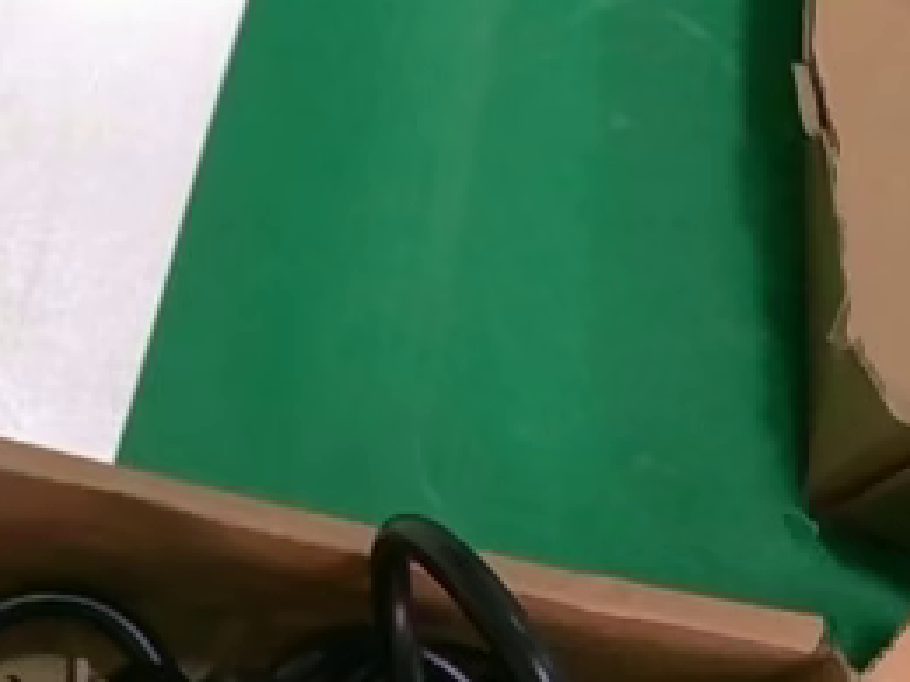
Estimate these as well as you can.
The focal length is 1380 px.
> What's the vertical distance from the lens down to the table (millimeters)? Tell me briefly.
It's 262 millimetres up.
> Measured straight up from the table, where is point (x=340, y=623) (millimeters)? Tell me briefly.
Its height is 22 millimetres.
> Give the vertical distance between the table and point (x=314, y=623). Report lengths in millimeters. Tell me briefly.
It's 16 millimetres up.
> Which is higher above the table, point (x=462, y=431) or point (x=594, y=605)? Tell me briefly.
Point (x=594, y=605) is higher.
